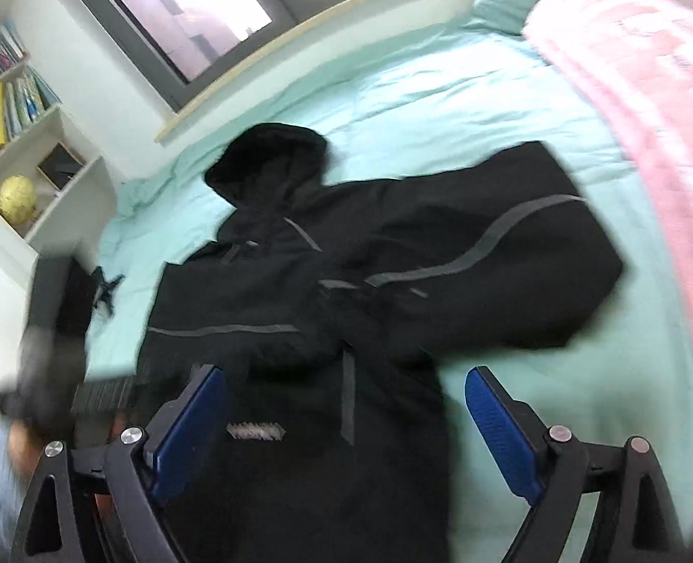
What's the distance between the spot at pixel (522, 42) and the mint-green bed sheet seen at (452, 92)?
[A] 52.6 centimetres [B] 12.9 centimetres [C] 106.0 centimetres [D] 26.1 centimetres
[D] 26.1 centimetres
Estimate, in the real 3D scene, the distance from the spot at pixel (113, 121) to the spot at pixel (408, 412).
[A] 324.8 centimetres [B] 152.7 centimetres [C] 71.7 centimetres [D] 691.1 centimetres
[B] 152.7 centimetres
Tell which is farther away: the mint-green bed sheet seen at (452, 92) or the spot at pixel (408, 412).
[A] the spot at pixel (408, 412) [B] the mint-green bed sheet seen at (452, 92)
[B] the mint-green bed sheet seen at (452, 92)
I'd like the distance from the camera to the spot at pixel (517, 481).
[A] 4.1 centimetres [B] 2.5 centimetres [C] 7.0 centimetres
[C] 7.0 centimetres
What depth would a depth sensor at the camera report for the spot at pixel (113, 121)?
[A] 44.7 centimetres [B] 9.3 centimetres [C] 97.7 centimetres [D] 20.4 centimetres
[C] 97.7 centimetres
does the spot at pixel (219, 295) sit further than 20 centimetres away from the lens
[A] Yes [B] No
[A] Yes
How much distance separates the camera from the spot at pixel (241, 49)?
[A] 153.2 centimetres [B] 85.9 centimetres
[B] 85.9 centimetres
